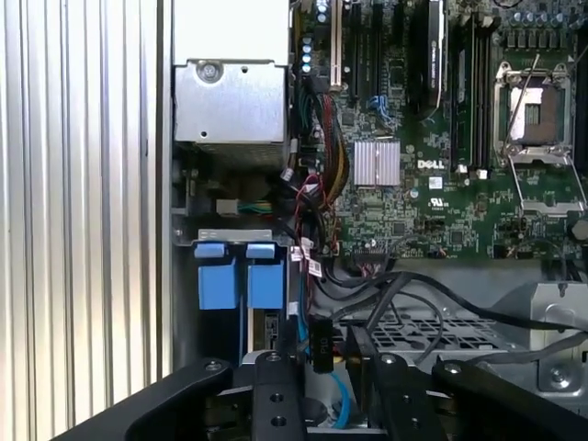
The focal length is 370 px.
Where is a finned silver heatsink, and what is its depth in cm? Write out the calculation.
Position in the image: (377, 160)
Opposite edges: (377, 141), (377, 186)
Span in the image = 186 - 141 = 45 px
Real span ~ 4.2 cm
Distance from the camera = focal length * real span / span in the image = 370 * 4.2 / 45 = 34.5 cm
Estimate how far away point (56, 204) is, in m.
0.36
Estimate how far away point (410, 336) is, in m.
0.31
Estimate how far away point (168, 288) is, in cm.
20.5
